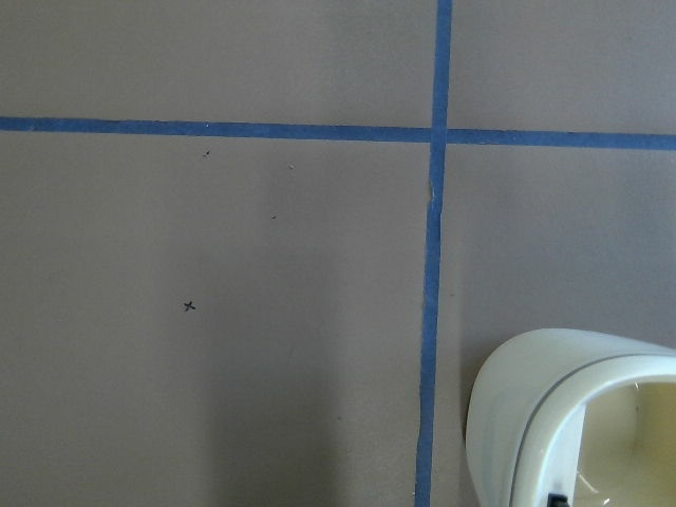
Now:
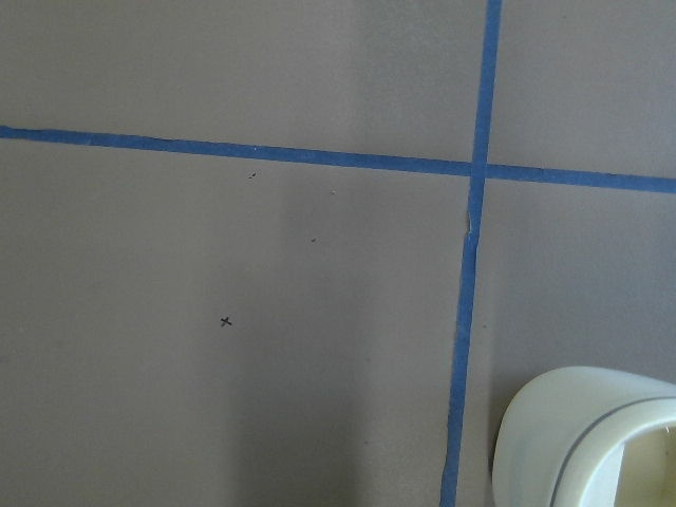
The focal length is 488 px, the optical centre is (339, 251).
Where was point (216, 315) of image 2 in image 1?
[178, 300]
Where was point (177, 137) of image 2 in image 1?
[125, 118]
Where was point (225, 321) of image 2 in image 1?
[188, 306]
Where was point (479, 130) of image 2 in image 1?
[437, 94]
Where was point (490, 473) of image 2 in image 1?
[464, 440]
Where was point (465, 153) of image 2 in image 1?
[424, 119]
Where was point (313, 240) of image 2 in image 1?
[273, 217]
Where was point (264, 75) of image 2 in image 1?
[212, 47]
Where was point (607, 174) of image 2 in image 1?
[569, 133]
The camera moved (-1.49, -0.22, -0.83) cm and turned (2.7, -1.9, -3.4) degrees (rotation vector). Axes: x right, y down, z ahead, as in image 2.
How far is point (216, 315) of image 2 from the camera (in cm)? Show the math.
Match in image 1: (178, 300)
Lens distortion: small
Without the rotation = (178, 300) rotated by (-2.7, 1.9, 3.4) degrees = (192, 314)
Parallax in x = 192 - 216 = -24 px
Pixels from centre = 192 - 339 = -147 px
Depth = (focal length * move right - pixels from centre * move ahead) / parallax = (488 * (-1.49) - (-147) * (-0.83)) / (-24) = (-727.12 - 122.01) / (-24) = -849.13 / (-24) = 35.4 cm
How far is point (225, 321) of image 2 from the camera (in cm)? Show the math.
Match in image 1: (188, 306)
Lens distortion: small
Without the rotation = (188, 306) rotated by (-2.7, 1.9, 3.4) degrees = (201, 320)
Parallax in x = 201 - 225 = -24 px
Pixels from centre = 201 - 339 = -138 px
Depth = (focal length * move right - pixels from centre * move ahead) / parallax = (488 * (-1.49) - (-138) * (-0.83)) / (-24) = (-727.12 - 114.54) / (-24) = -841.66 / (-24) = 35.1 cm
